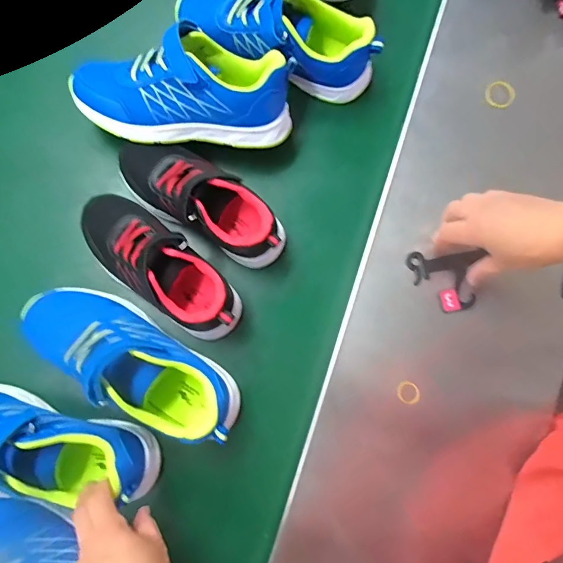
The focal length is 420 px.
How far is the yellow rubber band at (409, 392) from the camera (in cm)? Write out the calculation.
Opposite edges: (408, 380), (408, 405)
Physical size across the line of sight ≈ 2.6 cm
Apparent size = 405 - 380 = 25 px
Distance from the camera = focal length * physical size / apparent size = 420 * 2.6 / 25 = 43.7 cm
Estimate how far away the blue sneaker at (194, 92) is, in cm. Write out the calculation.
Opposite edges: (69, 78), (288, 88)
Physical size across the line of sight ≈ 23.8 cm
Apparent size = sqrt((288 - 69)^2 + (88 - 78)^2) = 219 px
Distance from the camera = focal length * physical size / apparent size = 420 * 23.8 / 219 = 45.6 cm
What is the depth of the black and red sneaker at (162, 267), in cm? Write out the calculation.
Opposite edges: (83, 210), (239, 322)
Physical size across the line of sight ≈ 20.7 cm
Apparent size = sqrt((239 - 83)^2 + (322 - 210)^2) = 192 px
Distance from the camera = focal length * physical size / apparent size = 420 * 20.7 / 192 = 45.3 cm
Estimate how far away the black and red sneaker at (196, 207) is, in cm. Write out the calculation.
Opposite edges: (120, 149), (285, 247)
Physical size across the line of sight ≈ 21.3 cm
Apparent size = sqrt((285 - 120)^2 + (247 - 149)^2) = 192 px
Distance from the camera = focal length * physical size / apparent size = 420 * 21.3 / 192 = 46.6 cm
